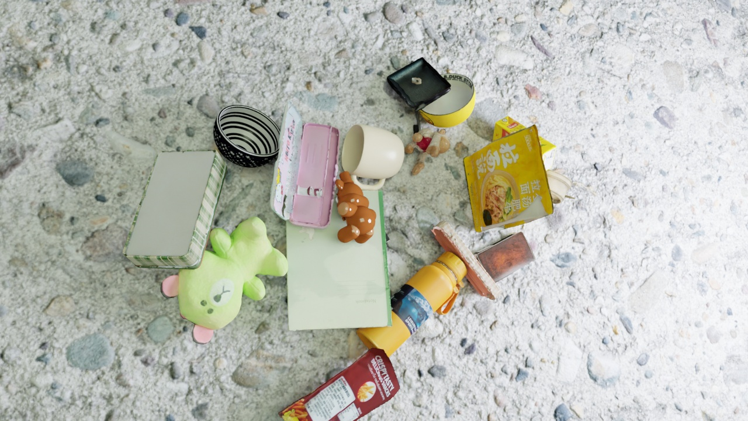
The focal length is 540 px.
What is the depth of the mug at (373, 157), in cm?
100.9
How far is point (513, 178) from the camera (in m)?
0.977
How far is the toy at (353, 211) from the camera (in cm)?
94.9
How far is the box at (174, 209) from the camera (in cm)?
86.6
